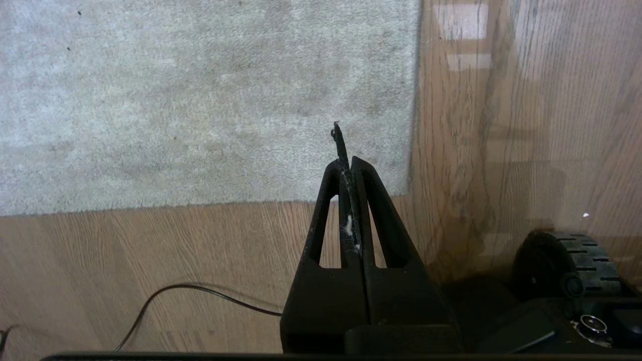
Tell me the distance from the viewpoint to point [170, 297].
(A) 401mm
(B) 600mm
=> B
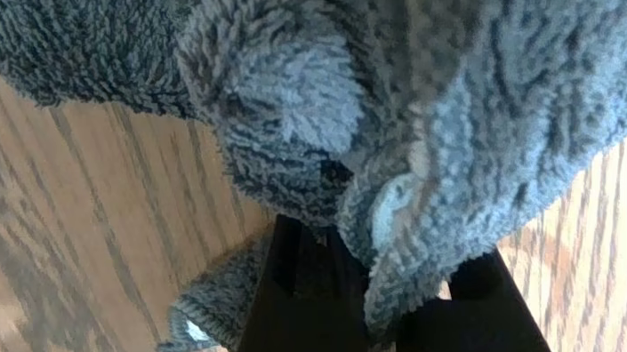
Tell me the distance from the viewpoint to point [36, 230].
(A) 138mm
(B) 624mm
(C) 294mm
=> A
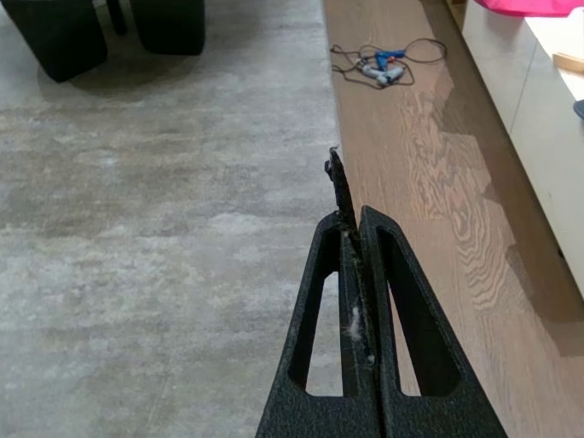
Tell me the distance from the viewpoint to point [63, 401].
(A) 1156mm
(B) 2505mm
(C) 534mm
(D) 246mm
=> A
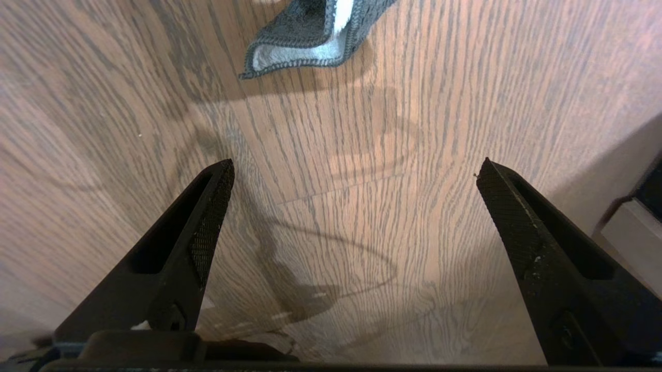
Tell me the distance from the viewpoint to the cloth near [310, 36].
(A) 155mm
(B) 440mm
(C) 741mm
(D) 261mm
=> A
